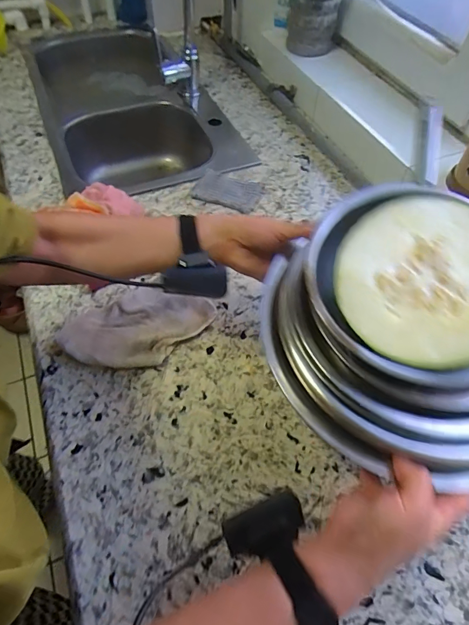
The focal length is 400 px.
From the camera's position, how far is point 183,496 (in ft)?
1.442

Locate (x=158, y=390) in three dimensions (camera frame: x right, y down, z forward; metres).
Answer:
(-0.097, 0.099, 0.511)

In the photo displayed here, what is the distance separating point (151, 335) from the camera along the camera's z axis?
0.539 metres

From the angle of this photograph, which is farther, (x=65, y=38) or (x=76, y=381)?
(x=65, y=38)

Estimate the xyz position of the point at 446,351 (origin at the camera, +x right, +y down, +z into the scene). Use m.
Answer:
(0.164, 0.030, 0.312)

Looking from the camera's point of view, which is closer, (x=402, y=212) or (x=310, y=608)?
(x=310, y=608)

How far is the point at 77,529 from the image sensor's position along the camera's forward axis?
0.420m

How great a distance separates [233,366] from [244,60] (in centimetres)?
84.3

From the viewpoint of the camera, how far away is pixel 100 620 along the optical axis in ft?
1.233

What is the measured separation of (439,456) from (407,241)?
0.180 m

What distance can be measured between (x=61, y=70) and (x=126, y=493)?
3.655ft

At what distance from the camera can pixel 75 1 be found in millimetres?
1144

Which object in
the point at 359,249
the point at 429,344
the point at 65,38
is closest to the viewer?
the point at 429,344

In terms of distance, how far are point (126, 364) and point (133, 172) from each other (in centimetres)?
59.7

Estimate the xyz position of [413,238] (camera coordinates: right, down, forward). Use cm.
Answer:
(15.2, -6.3, 34.2)

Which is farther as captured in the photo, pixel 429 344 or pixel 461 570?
pixel 461 570

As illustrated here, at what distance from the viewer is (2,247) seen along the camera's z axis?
0.341m

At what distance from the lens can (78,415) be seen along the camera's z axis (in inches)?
19.31

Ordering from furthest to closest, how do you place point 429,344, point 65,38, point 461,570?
point 65,38
point 461,570
point 429,344

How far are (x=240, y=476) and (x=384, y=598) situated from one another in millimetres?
179

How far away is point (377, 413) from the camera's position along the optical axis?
33.8 cm

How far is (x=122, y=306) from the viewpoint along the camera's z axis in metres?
0.565

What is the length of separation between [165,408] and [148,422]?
27 millimetres
